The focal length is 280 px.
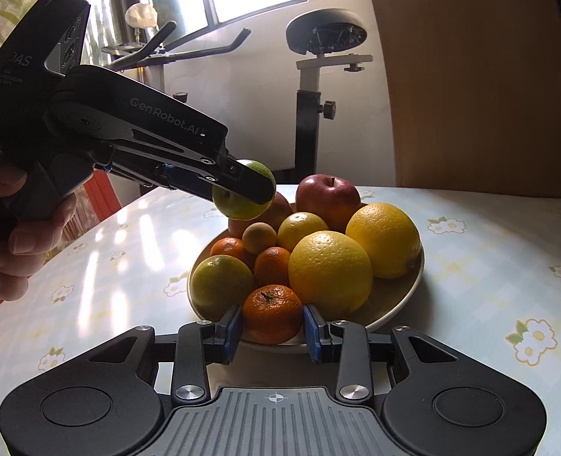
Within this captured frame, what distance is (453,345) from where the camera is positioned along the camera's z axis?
14.5cm

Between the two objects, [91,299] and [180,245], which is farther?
[180,245]

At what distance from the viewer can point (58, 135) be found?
96mm

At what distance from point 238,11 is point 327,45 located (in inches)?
29.84

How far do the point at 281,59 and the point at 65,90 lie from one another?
1.036 m

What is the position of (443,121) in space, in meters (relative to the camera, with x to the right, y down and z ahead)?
(0.232, -0.155, 0.332)

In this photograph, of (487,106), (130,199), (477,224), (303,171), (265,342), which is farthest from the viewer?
(130,199)

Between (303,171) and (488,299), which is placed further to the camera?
(303,171)

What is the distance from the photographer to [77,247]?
1.386 feet

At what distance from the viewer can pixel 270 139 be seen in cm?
112.8

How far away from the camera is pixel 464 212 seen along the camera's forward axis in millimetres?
281

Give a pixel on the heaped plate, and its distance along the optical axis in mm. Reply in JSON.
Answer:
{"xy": [402, 301], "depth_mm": 157}

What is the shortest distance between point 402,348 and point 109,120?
13.7cm

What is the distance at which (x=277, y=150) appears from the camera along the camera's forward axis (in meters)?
1.138

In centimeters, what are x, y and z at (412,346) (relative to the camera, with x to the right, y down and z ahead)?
(4.4, 3.8, 7.9)

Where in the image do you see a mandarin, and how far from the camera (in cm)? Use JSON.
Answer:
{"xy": [272, 314], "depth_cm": 12.8}

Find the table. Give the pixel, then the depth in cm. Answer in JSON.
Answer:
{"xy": [491, 253], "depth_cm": 21.0}

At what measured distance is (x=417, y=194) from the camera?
0.350 m

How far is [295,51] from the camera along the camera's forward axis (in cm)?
58.8

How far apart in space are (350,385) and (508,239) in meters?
0.274
